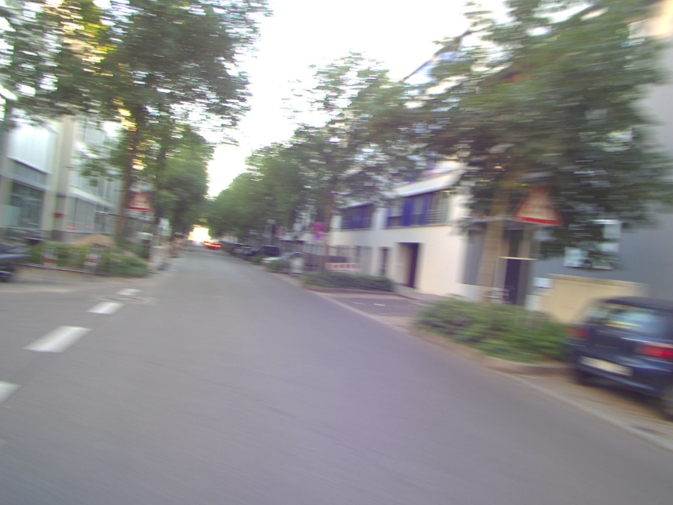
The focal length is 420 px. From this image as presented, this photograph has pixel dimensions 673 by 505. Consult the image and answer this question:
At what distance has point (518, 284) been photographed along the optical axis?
18188 millimetres

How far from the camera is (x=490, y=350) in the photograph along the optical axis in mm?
7372

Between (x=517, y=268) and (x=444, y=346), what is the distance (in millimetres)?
11572

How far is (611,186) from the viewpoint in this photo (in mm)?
7240

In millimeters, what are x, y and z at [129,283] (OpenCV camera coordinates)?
(-6668, 990, 13767)

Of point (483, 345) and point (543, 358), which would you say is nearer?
point (543, 358)

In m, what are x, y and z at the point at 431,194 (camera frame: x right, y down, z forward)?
(5.28, -3.10, 22.80)

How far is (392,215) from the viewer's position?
2692 centimetres

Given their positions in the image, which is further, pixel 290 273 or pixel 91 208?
pixel 91 208

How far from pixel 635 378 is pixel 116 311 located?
887cm

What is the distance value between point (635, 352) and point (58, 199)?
112ft

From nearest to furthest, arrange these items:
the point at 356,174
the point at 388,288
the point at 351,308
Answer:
the point at 351,308, the point at 356,174, the point at 388,288

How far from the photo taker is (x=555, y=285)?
10.1 m

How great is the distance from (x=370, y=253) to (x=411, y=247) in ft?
14.3

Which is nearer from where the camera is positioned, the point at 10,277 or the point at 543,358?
the point at 543,358

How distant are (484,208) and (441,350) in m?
3.36

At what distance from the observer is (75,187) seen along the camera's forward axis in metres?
31.5

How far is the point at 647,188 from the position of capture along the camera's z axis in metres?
7.03

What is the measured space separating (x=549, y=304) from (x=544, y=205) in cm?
369

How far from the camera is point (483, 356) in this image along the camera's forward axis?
7452 mm

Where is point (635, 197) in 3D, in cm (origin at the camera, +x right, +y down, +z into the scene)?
(522, -92, 702)

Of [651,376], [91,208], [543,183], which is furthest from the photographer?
[91,208]

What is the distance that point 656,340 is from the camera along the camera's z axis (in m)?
5.26
